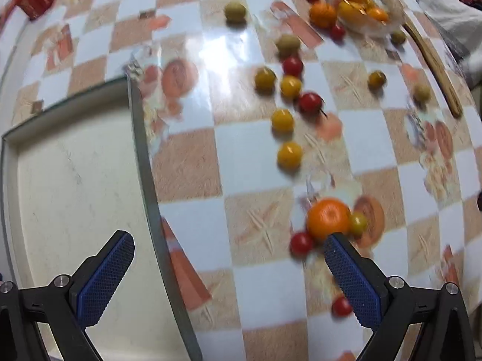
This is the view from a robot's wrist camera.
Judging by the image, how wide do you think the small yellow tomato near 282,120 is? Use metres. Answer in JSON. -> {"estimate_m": 0.02}
